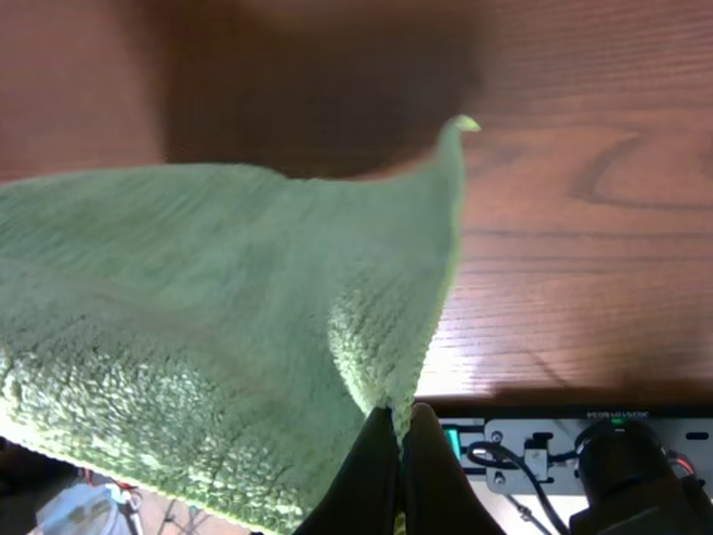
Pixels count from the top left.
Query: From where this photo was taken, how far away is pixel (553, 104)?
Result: About 12.8 inches.
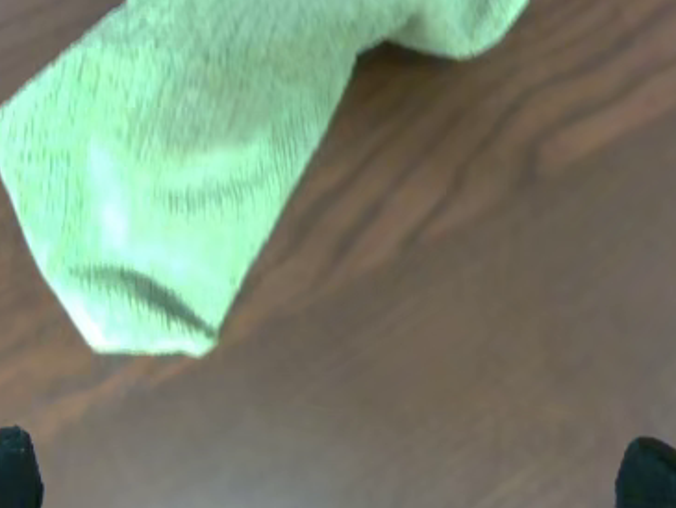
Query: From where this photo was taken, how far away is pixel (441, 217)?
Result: About 11.9 inches.
